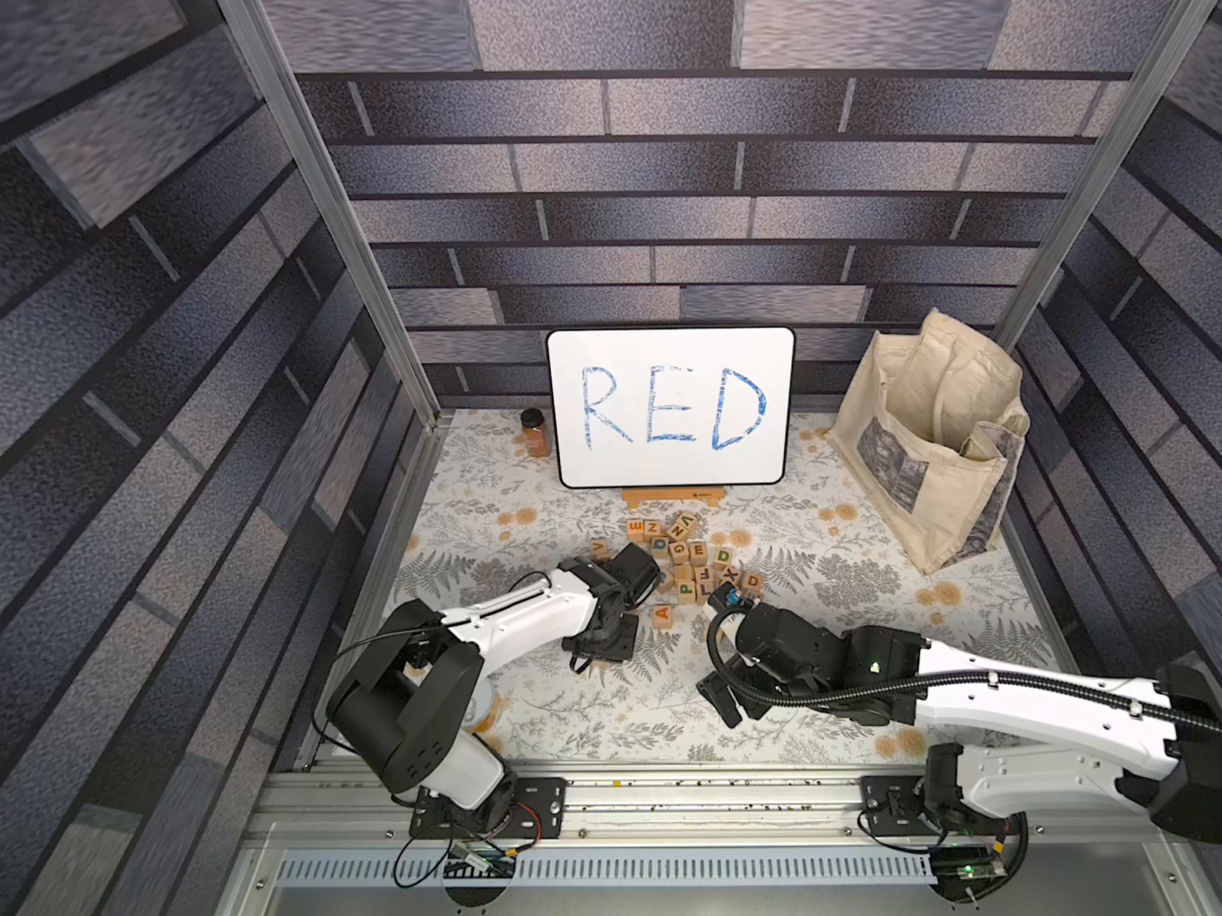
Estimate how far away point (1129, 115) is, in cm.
79.1
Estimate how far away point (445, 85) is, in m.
0.79
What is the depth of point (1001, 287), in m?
1.04
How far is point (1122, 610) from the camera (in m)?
0.83
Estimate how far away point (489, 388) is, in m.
1.24
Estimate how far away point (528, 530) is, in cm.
104.4
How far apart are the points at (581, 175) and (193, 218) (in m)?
0.51
